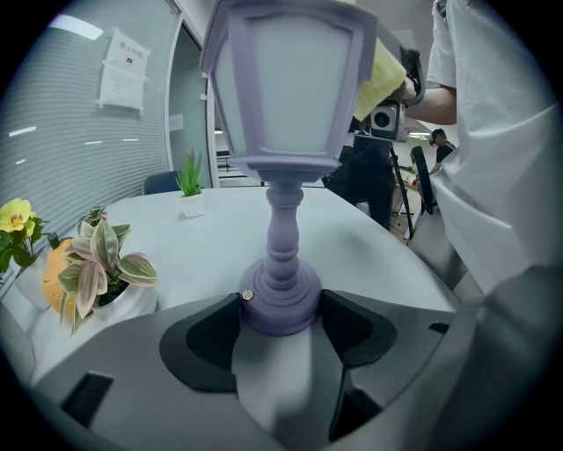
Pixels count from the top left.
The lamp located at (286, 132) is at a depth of 35 mm.
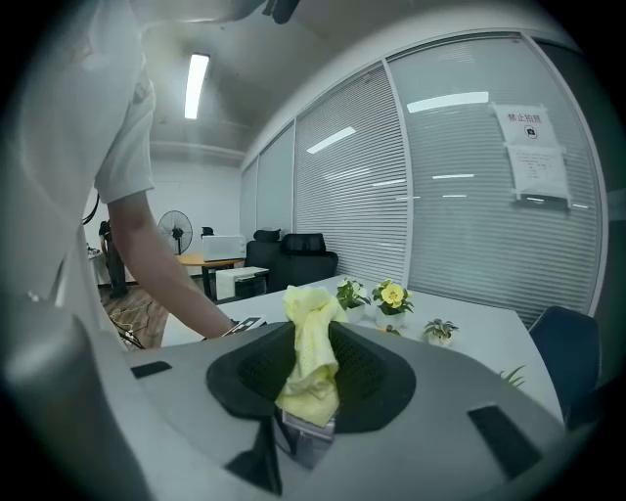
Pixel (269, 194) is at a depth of 1942 mm.
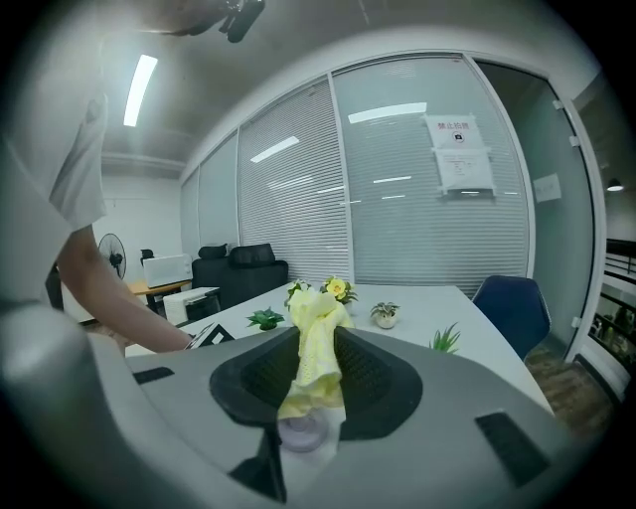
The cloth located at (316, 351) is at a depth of 96 mm.
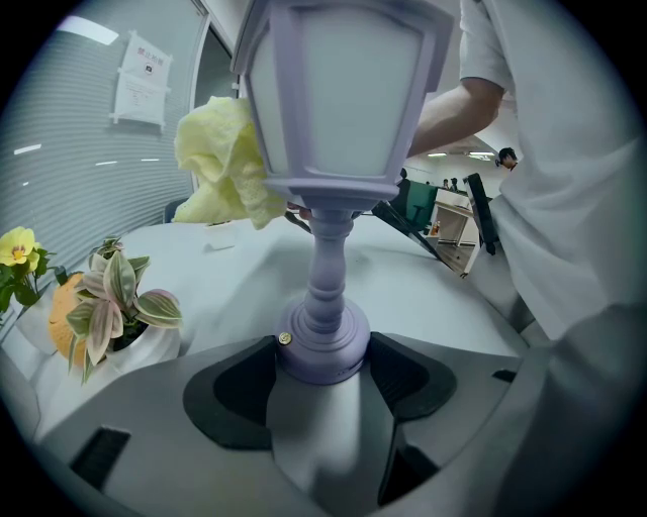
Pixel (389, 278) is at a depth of 192 mm.
